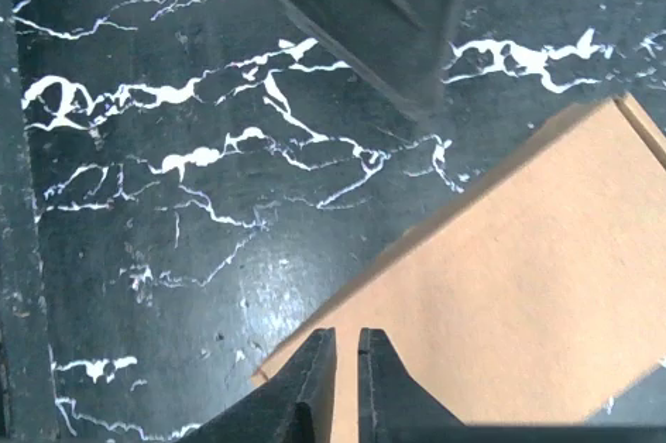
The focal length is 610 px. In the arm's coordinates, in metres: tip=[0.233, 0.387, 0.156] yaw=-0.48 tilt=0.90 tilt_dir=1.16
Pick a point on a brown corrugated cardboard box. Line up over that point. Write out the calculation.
Brown corrugated cardboard box: pixel (584, 261)
Spot straight below the gripper: (381, 311)
Gap right in the picture ≈ 0.080 m
Gap up in the picture ≈ 0.020 m
Picture right, in the arm's axes = (cos(yaw), sin(yaw)) = (cos(-0.48), sin(-0.48)) = (0.887, -0.462)
Picture up, in the arm's axes = (-sin(yaw), cos(yaw)) = (0.462, 0.887)
Move = gap right · picture right + gap up · picture up = 0.080 · (0.887, -0.462) + 0.020 · (0.462, 0.887) = (0.080, -0.019) m
Target = tip + move = (0.233, 0.387) + (0.080, -0.019) = (0.313, 0.368) m
Distance to move = √(0.080² + (-0.019)²) = 0.082 m
Lined up already (within 0.02 m)? 0.082 ≥ 0.02, so no
